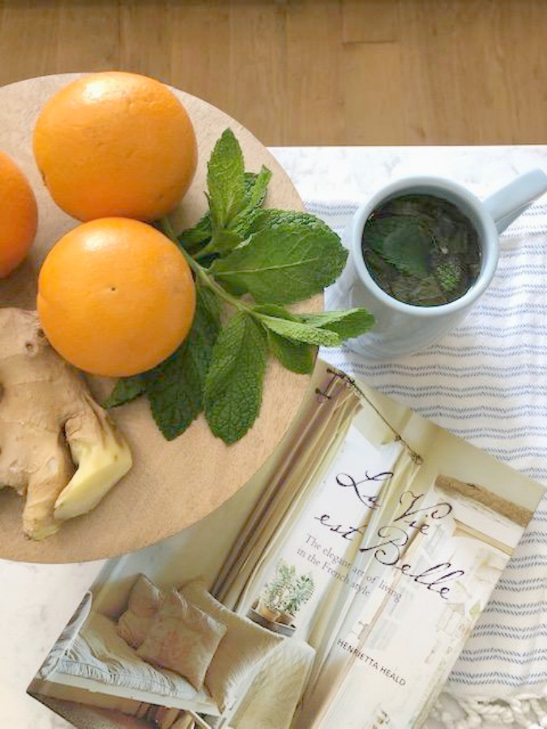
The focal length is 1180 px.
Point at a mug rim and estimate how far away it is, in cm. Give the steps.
Pixel: (483, 240)
Edges: (353, 222), (496, 264)
Span in the image = √((496 − 353)² + (264 − 222)²) = 149 px
Physical span ≈ 8.1 cm
Depth = focal length × physical span ÷ span in the image = 1180 × 8.1 ÷ 149 = 64.1 cm
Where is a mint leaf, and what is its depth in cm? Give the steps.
Pixel: (185, 372)
Edges: (164, 435), (212, 294)
Span in the image = √((212 − 164)² + (435 − 294)²) = 149 px
Physical span ≈ 7.4 cm
Depth = focal length × physical span ÷ span in the image = 1180 × 7.4 ÷ 149 = 58.6 cm
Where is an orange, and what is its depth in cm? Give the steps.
Pixel: (116, 147)
Edges: (35, 131), (195, 164)
Span in the image = √((195 − 35)² + (164 − 131)²) = 163 px
Physical span ≈ 7.7 cm
Depth = focal length × physical span ÷ span in the image = 1180 × 7.7 ÷ 163 = 55.7 cm
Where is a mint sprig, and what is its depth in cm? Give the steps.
Pixel: (243, 304)
Edges: (170, 438), (270, 173)
Span in the image = √((270 − 170)² + (438 − 173)²) = 283 px
Physical span ≈ 14.0 cm
Depth = focal length × physical span ÷ span in the image = 1180 × 14.0 ÷ 283 = 58.4 cm
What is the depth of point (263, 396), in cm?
58.8
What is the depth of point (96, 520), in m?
0.577
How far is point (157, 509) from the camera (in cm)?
57.8
